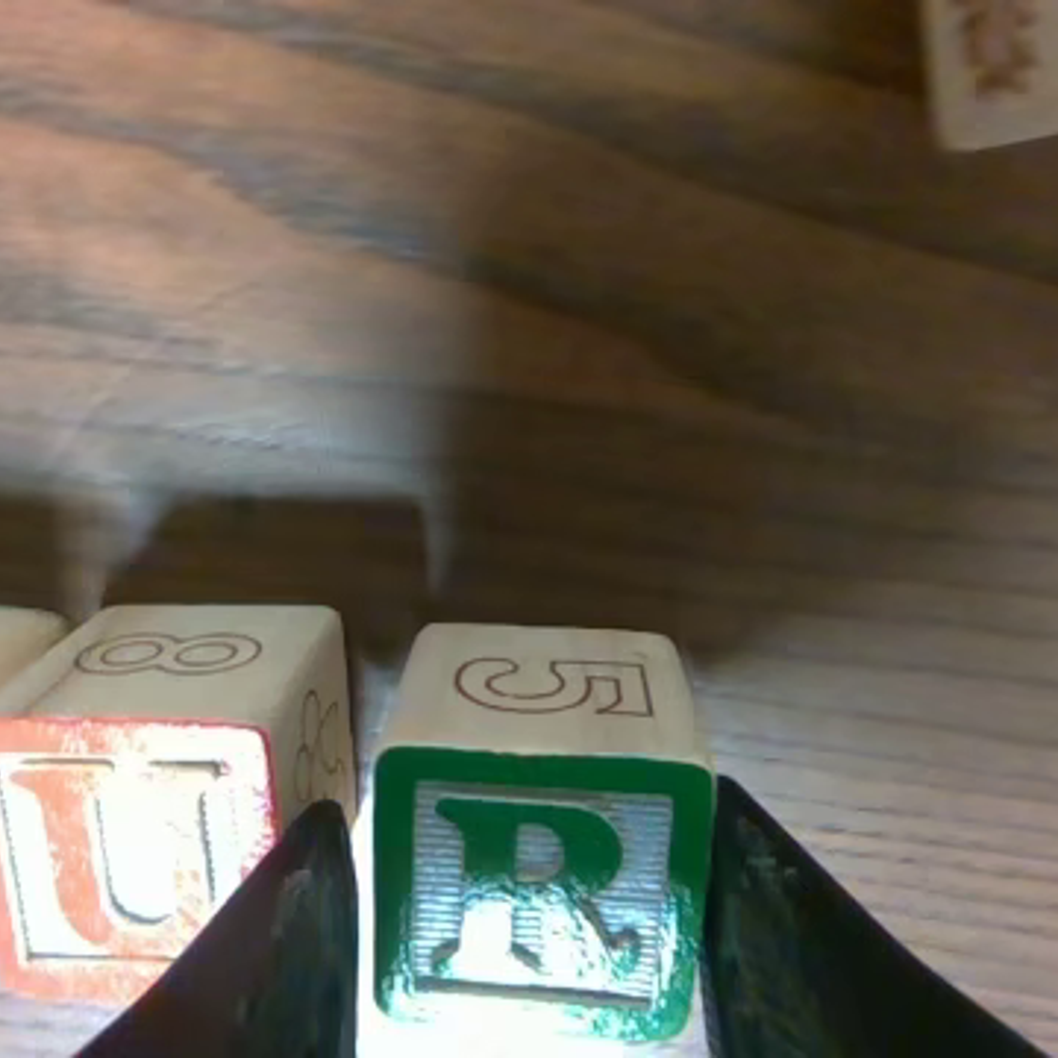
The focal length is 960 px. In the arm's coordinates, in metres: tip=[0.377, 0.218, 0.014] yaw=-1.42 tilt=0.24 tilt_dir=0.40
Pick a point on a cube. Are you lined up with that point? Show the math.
Cube: pixel (542, 765)
Spot straight below the gripper: (494, 874)
Gap right in the image ≈ 0.005 m
Gap up in the image ≈ 0.017 m
Image right, in the arm's axes = (cos(yaw), sin(yaw)) = (cos(-1.42), sin(-1.42)) = (0.150, -0.989)
Image up, in the arm's axes = (-sin(yaw), cos(yaw)) = (0.989, 0.150)
Move = gap right · image right + gap up · image up = 0.005 · (0.150, -0.989) + 0.017 · (0.989, 0.150) = (0.018, -0.002) m
Target = tip + move = (0.377, 0.218) + (0.018, -0.002) = (0.395, 0.216) m
Length of the move = √(0.018² + (-0.002)²) = 0.018 m
Lined up (within 0.02 m)? 0.018 < 0.02, so yes
